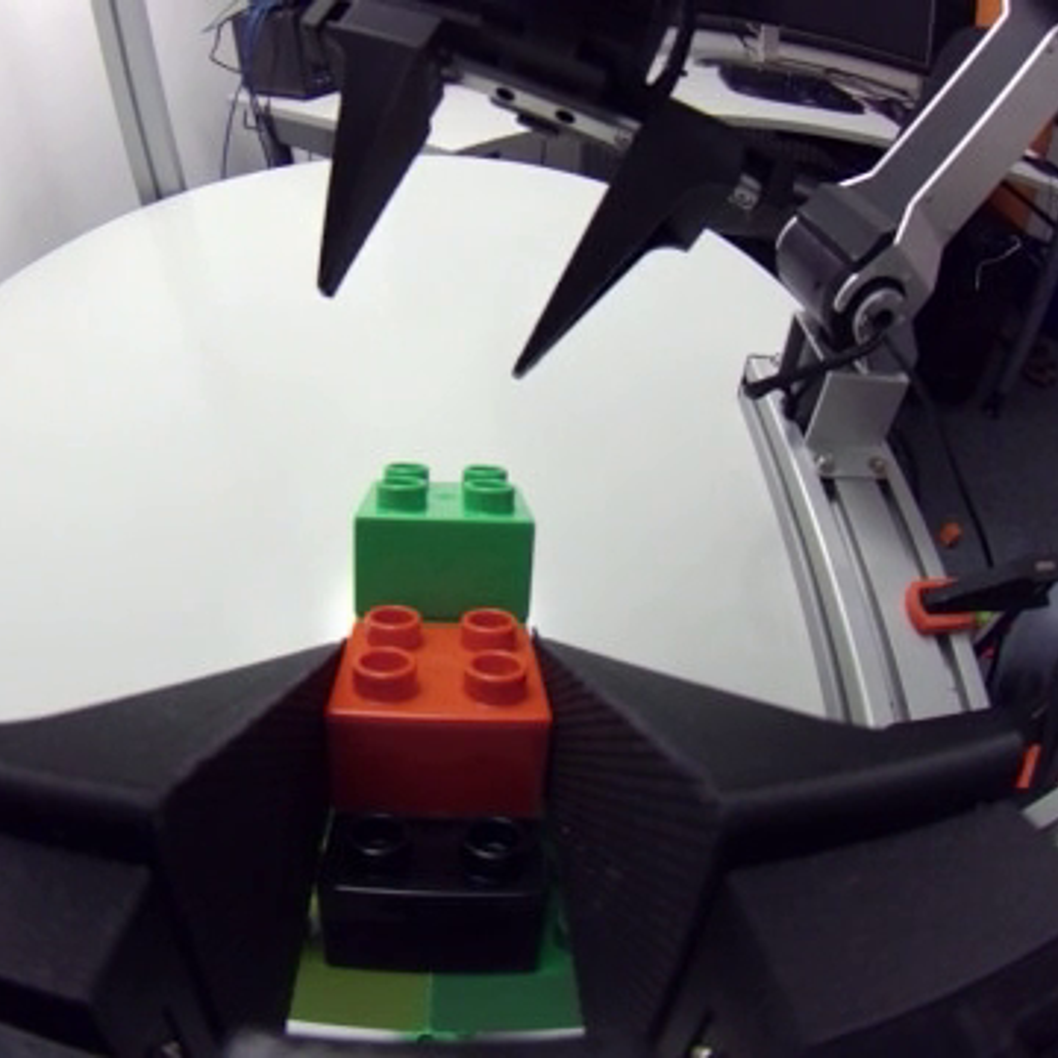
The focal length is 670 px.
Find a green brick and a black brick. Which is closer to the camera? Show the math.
Green brick: pixel (442, 542), depth ≈ 11.7 cm
Black brick: pixel (439, 880), depth ≈ 7.7 cm
Comparison: 7.7 < 11.7
Closer: black brick
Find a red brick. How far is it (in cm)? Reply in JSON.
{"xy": [439, 668], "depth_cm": 9.9}
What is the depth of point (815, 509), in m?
0.32
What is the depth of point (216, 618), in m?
0.35
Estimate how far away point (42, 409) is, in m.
0.51
